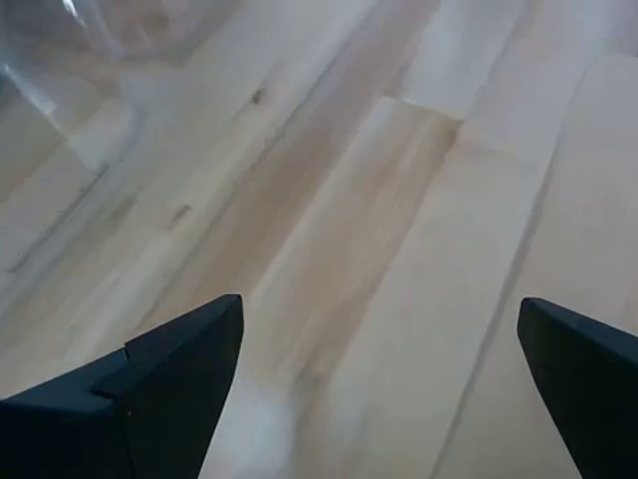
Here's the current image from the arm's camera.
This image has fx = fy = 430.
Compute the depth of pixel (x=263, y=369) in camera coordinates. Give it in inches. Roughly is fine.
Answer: 6 inches
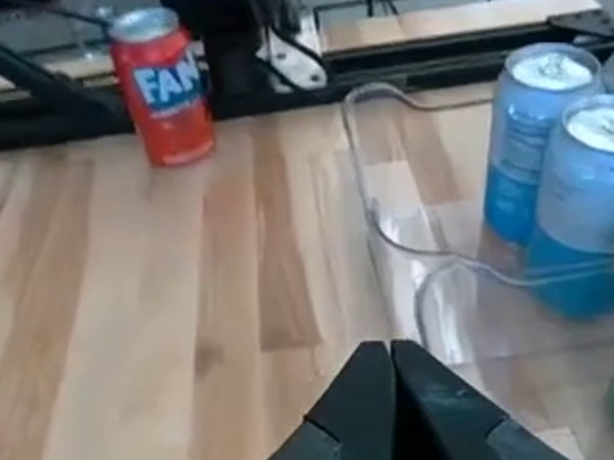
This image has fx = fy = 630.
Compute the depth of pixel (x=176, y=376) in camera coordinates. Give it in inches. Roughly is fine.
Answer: 15 inches
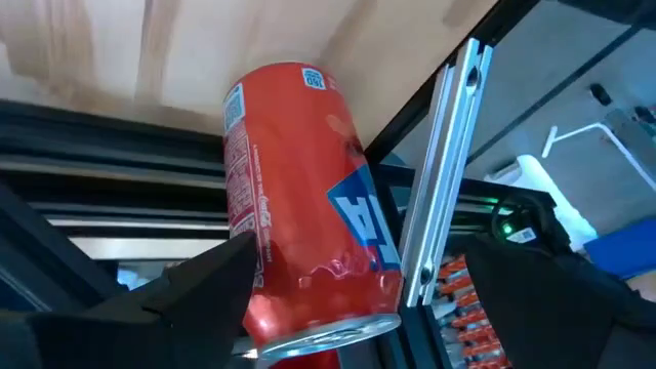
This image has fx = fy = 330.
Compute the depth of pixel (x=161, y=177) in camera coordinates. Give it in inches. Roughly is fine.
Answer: 8 inches
